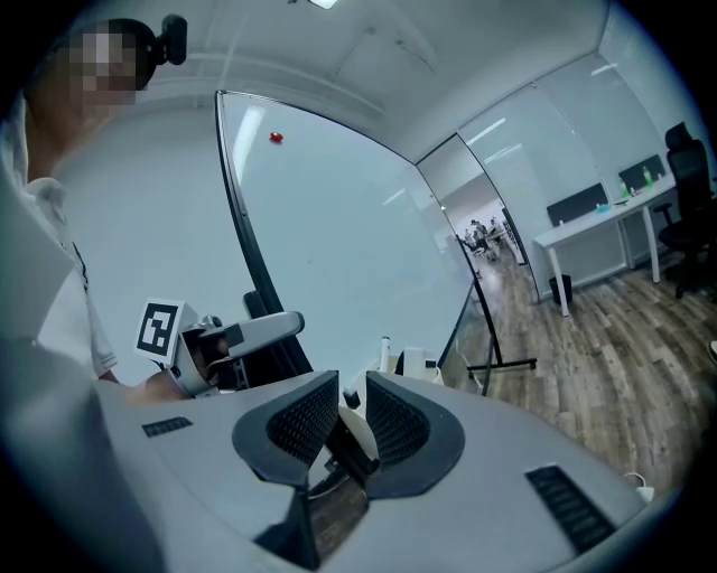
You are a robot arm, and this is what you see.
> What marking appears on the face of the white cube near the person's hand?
The cube bears a square, black-and-white coded pattern.
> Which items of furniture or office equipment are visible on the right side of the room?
A white desk, dark screens, a black chair and a black bin
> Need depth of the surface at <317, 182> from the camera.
Depth: 37 centimetres.
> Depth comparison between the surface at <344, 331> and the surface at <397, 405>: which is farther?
the surface at <344, 331>
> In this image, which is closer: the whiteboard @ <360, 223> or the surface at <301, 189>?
Closer: the surface at <301, 189>
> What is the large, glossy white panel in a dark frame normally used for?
Writing and drawing with erasable markers
